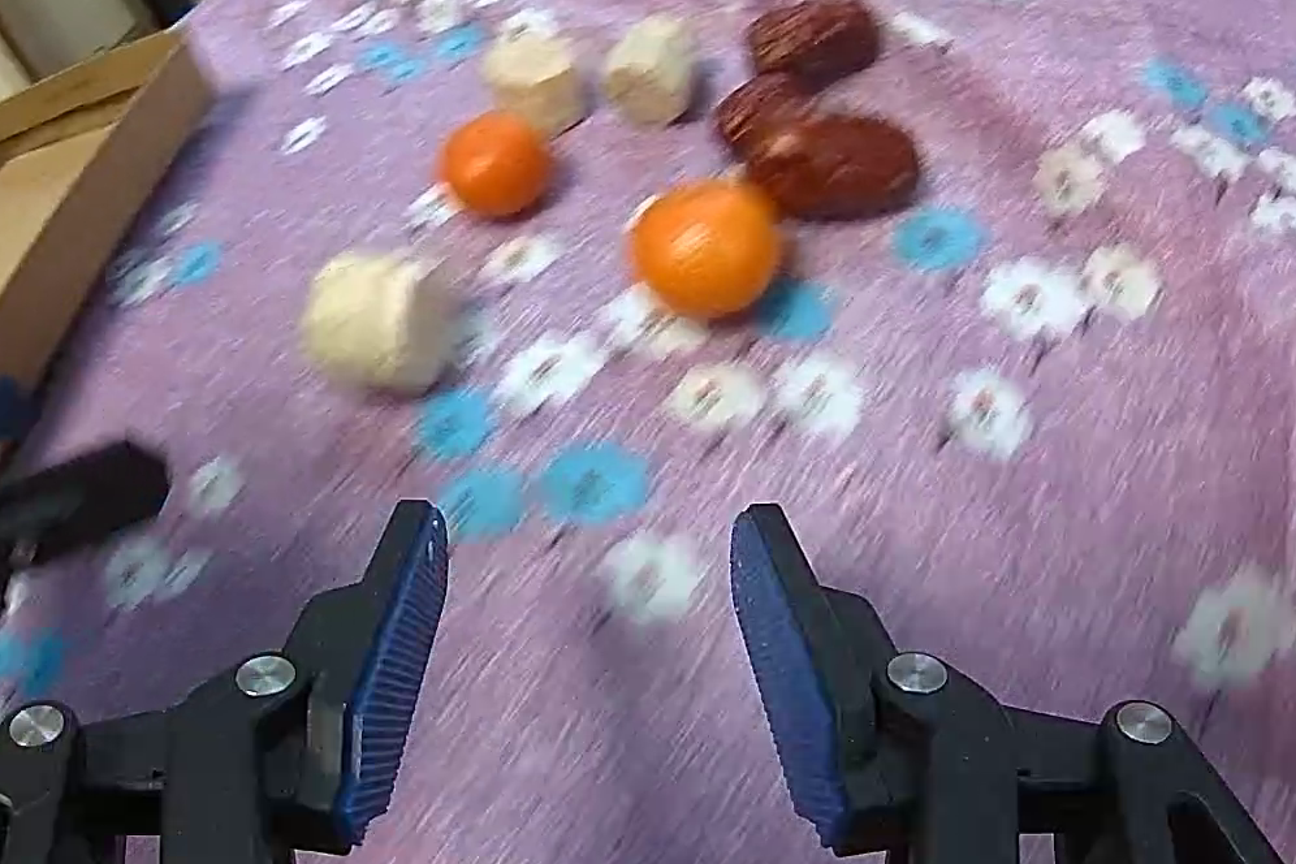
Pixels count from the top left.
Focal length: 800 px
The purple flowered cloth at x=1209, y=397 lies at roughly 13.8cm from the camera.
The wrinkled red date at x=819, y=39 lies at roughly 22.6cm from the camera.
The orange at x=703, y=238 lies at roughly 17.9cm from the camera.
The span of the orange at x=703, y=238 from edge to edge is 3.5cm.
